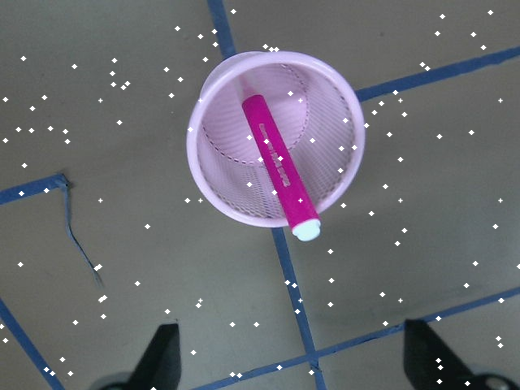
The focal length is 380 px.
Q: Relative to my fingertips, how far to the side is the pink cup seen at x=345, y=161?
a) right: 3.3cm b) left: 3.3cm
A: a
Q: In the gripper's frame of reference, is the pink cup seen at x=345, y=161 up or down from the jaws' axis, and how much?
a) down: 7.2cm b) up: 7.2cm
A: b
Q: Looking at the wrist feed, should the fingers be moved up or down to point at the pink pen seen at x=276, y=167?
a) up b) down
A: a
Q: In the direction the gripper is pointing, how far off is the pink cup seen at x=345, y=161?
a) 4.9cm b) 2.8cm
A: a
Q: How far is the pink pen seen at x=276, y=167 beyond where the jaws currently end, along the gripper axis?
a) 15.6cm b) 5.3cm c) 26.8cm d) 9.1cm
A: b
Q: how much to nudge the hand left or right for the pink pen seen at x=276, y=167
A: left: 0.4cm
